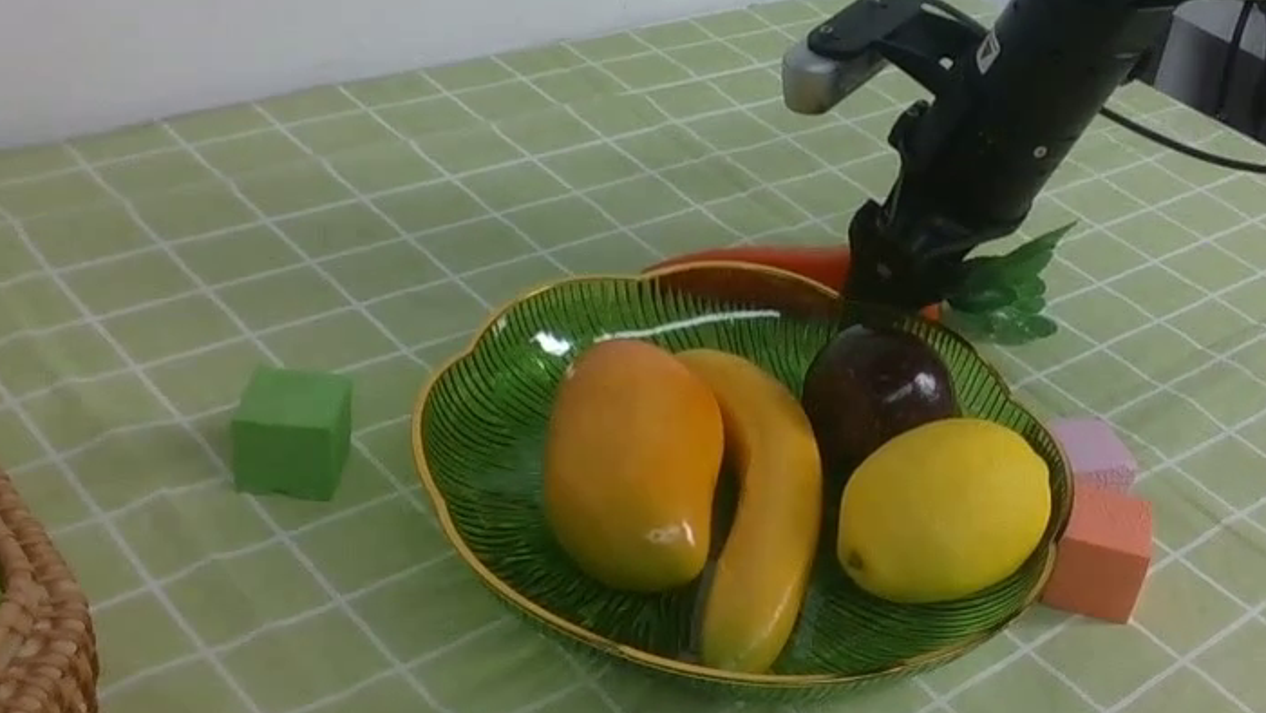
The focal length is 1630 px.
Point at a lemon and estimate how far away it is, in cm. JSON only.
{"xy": [950, 491], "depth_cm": 58.4}
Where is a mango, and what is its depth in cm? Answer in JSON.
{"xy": [637, 409], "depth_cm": 59.6}
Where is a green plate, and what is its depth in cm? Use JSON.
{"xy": [749, 310], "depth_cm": 71.3}
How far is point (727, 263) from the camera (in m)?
0.715
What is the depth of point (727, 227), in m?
0.827
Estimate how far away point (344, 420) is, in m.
0.611
